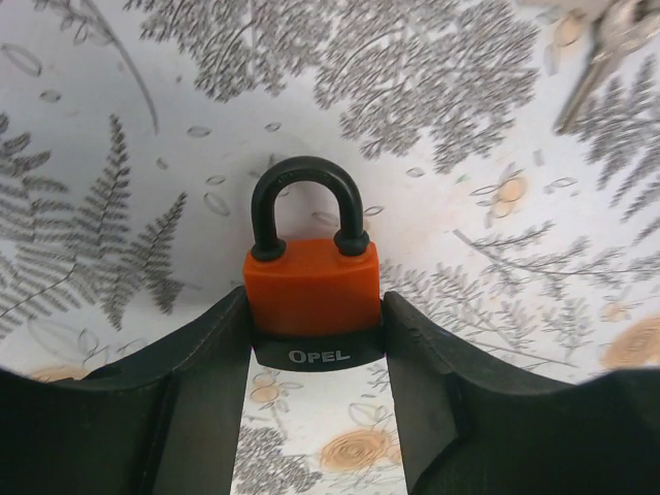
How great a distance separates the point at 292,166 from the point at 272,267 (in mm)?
32

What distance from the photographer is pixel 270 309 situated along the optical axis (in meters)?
0.127

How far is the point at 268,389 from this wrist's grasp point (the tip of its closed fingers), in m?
0.060

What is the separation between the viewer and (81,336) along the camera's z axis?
14.6 centimetres

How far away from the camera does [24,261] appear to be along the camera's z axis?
12.6cm

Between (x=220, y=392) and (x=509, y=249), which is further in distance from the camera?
(x=509, y=249)

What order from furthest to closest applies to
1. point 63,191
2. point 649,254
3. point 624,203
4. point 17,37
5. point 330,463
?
1. point 330,463
2. point 649,254
3. point 624,203
4. point 63,191
5. point 17,37

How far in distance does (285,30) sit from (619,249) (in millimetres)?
170

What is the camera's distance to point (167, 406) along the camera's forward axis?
2.69 inches

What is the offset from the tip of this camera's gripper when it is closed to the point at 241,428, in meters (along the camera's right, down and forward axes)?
(-0.037, 0.068, 0.045)

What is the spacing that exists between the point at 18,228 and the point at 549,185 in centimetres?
18.1

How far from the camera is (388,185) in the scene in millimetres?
137

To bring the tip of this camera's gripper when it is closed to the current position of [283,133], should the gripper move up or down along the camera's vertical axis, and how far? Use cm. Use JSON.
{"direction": "up", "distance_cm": 5.3}

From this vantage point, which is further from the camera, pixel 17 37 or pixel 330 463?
pixel 330 463

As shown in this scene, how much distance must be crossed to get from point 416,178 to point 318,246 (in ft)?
0.136

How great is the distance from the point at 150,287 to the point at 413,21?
0.387 ft

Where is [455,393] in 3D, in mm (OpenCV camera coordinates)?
(23, 25, 70)

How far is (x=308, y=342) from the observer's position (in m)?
0.128

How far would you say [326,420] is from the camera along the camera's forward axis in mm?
205

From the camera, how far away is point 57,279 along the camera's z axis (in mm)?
132

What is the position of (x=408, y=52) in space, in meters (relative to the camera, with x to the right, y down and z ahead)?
(0.025, -0.057, 0.115)

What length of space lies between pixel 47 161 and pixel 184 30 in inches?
2.08

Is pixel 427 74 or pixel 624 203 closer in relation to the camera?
pixel 427 74

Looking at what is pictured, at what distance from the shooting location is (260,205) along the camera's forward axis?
0.379ft

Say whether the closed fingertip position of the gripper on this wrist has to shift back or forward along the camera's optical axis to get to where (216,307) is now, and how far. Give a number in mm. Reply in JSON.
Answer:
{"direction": "back", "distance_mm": 27}

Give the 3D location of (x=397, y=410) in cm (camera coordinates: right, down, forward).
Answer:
(2.3, 4.8, 12.2)

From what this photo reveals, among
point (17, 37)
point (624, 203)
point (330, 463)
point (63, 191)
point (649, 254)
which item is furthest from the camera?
point (330, 463)
